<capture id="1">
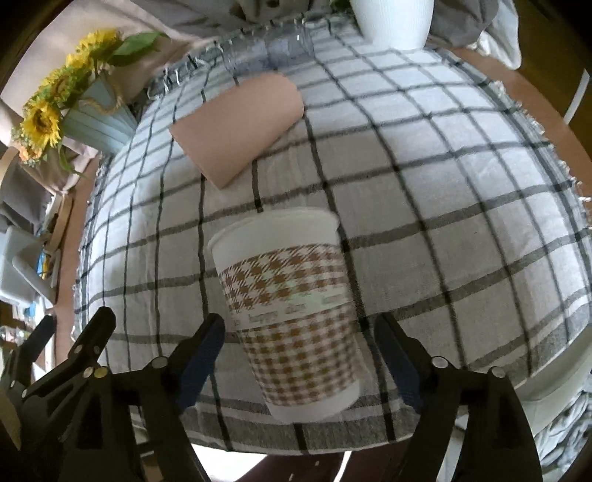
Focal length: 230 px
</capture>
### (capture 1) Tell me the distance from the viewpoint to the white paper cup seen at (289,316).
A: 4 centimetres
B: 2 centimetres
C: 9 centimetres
C

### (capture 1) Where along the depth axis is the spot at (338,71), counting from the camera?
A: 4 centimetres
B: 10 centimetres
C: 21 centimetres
C

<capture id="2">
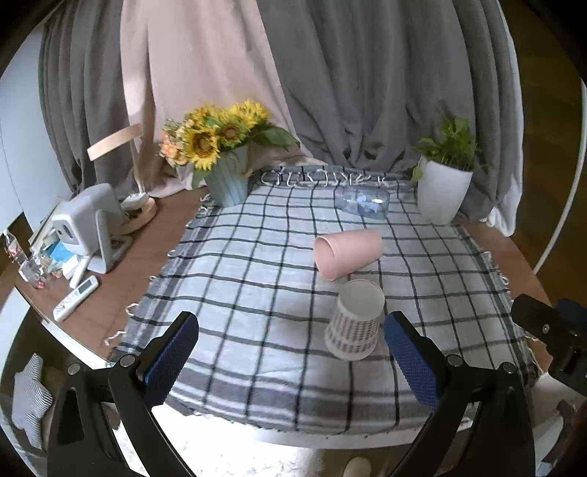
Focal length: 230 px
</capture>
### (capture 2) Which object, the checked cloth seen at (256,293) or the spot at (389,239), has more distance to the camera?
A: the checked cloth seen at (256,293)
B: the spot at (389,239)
B

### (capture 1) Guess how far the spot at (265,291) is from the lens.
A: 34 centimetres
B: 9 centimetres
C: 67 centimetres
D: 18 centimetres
B

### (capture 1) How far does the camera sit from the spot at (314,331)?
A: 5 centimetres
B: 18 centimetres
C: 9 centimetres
C

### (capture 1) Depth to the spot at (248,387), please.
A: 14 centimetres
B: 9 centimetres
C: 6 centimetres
A

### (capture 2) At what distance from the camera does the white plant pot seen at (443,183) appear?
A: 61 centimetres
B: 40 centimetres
B

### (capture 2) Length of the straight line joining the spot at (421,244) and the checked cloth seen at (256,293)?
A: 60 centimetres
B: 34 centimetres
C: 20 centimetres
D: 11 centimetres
B

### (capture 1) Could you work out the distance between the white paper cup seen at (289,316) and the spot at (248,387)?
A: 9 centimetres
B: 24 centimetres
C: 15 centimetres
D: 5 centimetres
A

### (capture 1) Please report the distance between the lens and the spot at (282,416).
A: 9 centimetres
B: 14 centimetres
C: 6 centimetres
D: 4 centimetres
A

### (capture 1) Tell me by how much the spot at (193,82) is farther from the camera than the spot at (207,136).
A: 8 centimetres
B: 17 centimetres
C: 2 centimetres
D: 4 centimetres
B

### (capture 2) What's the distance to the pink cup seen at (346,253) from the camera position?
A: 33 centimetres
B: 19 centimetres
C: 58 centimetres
A

